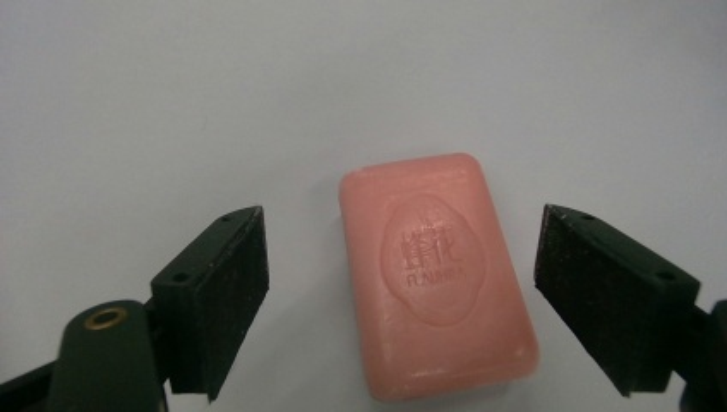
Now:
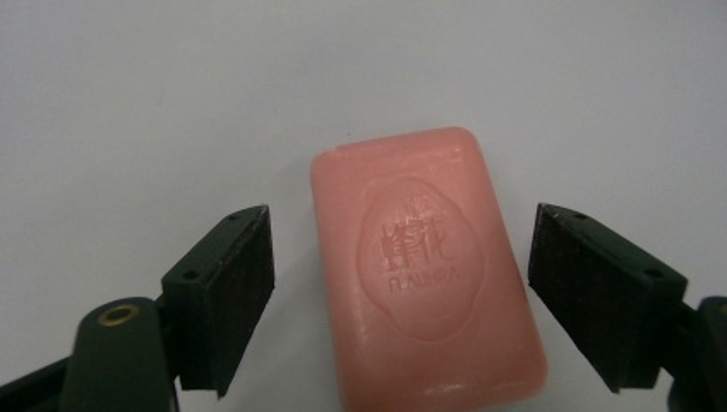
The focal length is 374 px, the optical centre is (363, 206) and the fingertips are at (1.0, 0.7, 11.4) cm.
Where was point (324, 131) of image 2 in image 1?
[348, 155]
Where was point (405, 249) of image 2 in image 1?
[421, 252]
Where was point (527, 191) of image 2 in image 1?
[525, 206]
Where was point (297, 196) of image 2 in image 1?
[324, 209]
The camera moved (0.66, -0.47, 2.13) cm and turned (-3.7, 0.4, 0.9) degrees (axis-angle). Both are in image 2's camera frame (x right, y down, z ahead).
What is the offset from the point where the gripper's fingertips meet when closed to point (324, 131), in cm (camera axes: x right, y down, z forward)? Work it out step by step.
In image 1: (348, 155)
Lens distortion: small
With the camera's turn undone = (348, 155) rotated by (3.7, -0.4, -0.9) degrees = (344, 130)
Shift in x = 344 − 324 = 20 px
Pixels from centre = 344 − 363 = -19 px
Depth = (focal length × move right − pixels from centre × move ahead) ÷ shift = (374 × 0.66 − (-19) × 2.13) ÷ 20 = (246.84 − (-40.47)) ÷ 20 = 287.31 ÷ 20 = 14.4 cm
Right of the camera = (x − centre x) × depth ÷ focal length = (324 − 363) × 14.4 ÷ 374 = -1.5 cm
Down from the camera = (y − centre y) × depth ÷ focal length = (131 − 206) × 14.4 ÷ 374 = -2.9 cm
From the fingertips = (right, down, depth) − fingertips = (-1.5, -2.9, 14.4) − (1.0, 0.7, 11.4) = (-2.5, -3.6, 3.0) cm
Would closing now pinch that exact spot? no
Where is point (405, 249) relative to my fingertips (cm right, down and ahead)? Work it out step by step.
In image 1: (421, 252)
Lens distortion: small
With the camera's turn undone = (421, 252) rotated by (3.7, -0.4, -0.9) degrees = (419, 227)
Shift in y = 227 − 249 = -22 px
Pixels from centre = 227 − 206 = 21 px
Depth = (focal length × move down − pixels from centre × move ahead) ÷ shift = (374 × (-0.47) − 21 × 2.13) ÷ (-22) = (-175.78 − 44.73) ÷ (-22) = -220.51 ÷ (-22) = 10.0 cm
Right of the camera = (x − centre x) × depth ÷ focal length = (405 − 363) × 10.0 ÷ 374 = 1.1 cm
Down from the camera = (y − centre y) × depth ÷ focal length = (249 − 206) × 10.0 ÷ 374 = 1.1 cm
From the fingertips = (right, down, depth) − fingertips = (1.1, 1.1, 10.0) − (1.0, 0.7, 11.4) = (0.1, 0.4, -1.4) cm
Would closing now pinch that exact spot? yes
